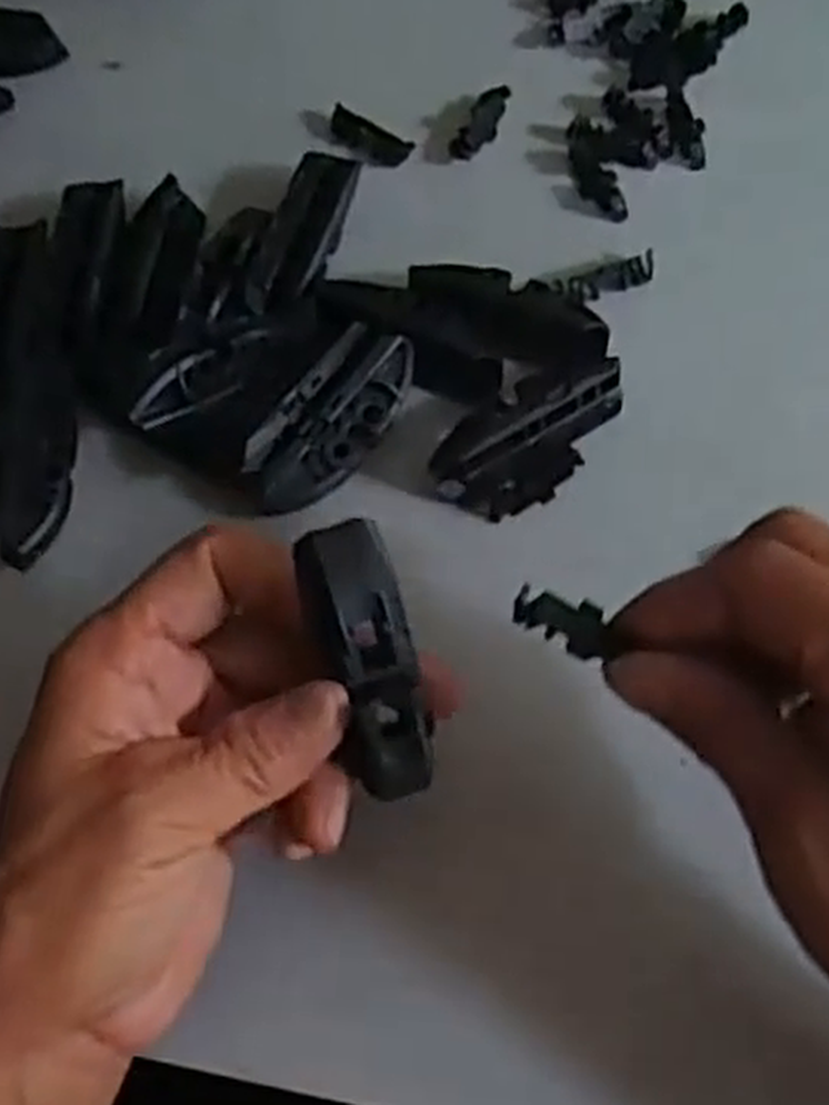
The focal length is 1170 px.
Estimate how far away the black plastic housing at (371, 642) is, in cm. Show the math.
Opposite edges: (335, 523), (401, 799)
Real size ~ 6.6 cm
Size in pixels = sqrt((401 - 335)**2 + (799 - 523)**2) = 284 px
Distance = focal length * real size / size in pixels = 1170 * 6.6 / 284 = 27.2 cm
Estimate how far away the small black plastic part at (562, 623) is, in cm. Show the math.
Opposite edges: (516, 596), (610, 649)
Real size ~ 2.5 cm
Size in pixels = sqrt((610 - 516)**2 + (649 - 596)**2) = 108 px
Distance = focal length * real size / size in pixels = 1170 * 2.5 / 108 = 27.1 cm
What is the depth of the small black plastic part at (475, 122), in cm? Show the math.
Opposite edges: (504, 85), (460, 160)
Real size ~ 3.3 cm
Size in pixels = sqrt((504 - 460)**2 + (160 - 85)**2) = 87 px
Distance = focal length * real size / size in pixels = 1170 * 3.3 / 87 = 44.4 cm
